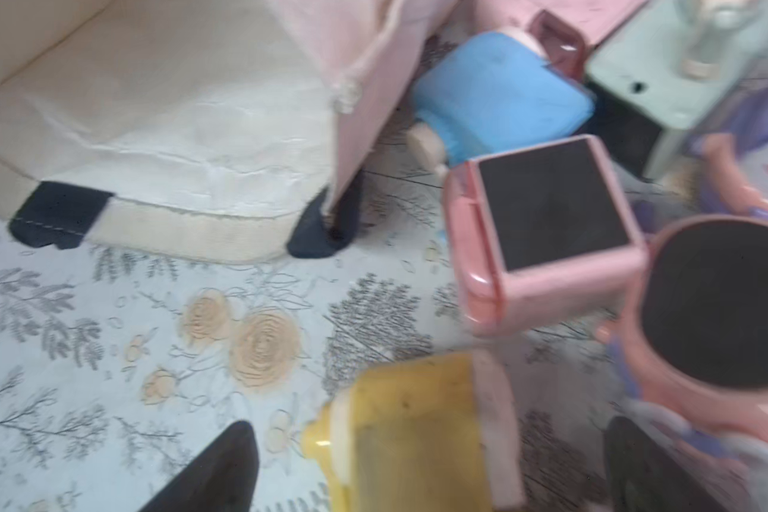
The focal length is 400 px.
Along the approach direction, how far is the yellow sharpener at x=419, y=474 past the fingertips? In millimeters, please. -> 25
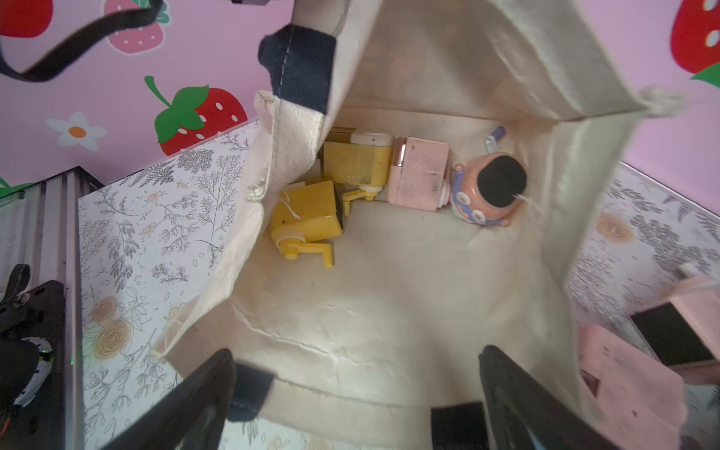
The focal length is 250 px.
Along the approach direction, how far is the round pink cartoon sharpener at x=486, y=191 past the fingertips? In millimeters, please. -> 174
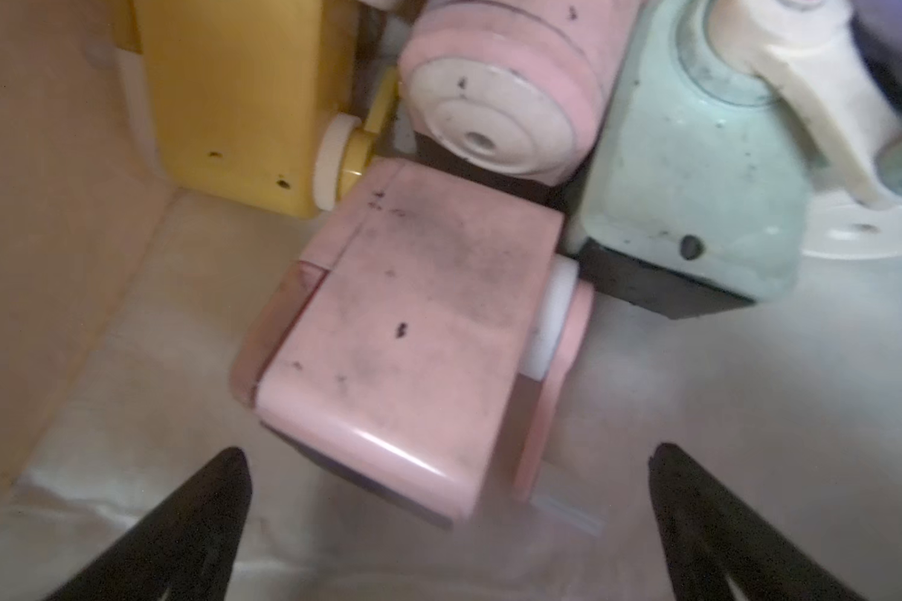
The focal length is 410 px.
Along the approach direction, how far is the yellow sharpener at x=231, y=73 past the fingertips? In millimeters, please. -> 70
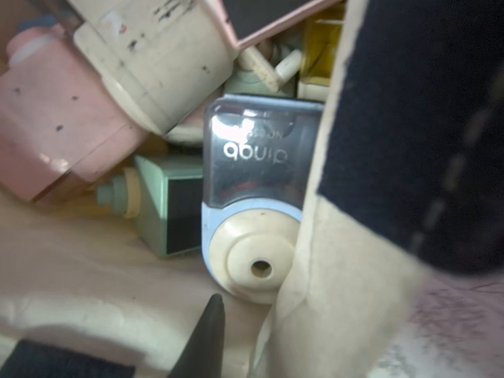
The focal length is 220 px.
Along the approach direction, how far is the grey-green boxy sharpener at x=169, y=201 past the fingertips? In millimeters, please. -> 50
